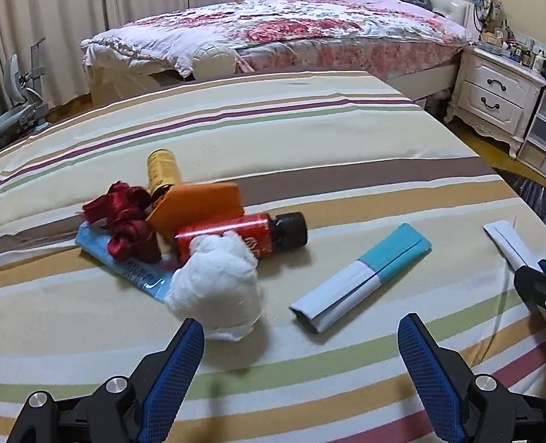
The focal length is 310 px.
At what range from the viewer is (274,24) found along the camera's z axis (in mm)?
753

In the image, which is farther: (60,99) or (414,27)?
(60,99)

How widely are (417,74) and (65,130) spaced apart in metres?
1.390

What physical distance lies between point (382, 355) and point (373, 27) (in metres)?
1.128

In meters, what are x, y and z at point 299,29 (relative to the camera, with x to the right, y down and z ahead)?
(0.062, -0.549, 0.744)

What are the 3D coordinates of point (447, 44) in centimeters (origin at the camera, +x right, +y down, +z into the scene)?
(84.8, -92.5, 116.6)

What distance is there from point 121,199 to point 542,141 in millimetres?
2042

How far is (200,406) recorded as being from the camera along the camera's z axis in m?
0.114

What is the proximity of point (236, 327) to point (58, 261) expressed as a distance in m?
0.148

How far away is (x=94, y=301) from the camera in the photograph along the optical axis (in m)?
0.154

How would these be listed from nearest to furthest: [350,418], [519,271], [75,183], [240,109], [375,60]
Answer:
[350,418]
[519,271]
[75,183]
[240,109]
[375,60]

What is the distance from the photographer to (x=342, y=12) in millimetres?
1211

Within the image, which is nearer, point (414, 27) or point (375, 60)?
point (375, 60)

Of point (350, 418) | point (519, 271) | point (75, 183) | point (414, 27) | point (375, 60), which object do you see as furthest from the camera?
point (414, 27)

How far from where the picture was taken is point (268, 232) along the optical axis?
159 millimetres

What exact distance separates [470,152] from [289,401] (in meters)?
0.274

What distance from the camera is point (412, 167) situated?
0.230 metres

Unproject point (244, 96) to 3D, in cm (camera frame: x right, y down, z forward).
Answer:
(-3.6, -14.9, 34.3)

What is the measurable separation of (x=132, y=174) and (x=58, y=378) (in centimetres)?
17.4

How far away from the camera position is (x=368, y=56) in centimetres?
90.8

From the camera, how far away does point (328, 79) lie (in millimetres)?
381

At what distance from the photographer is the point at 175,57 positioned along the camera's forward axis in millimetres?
615

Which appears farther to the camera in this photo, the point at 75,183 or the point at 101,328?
the point at 75,183
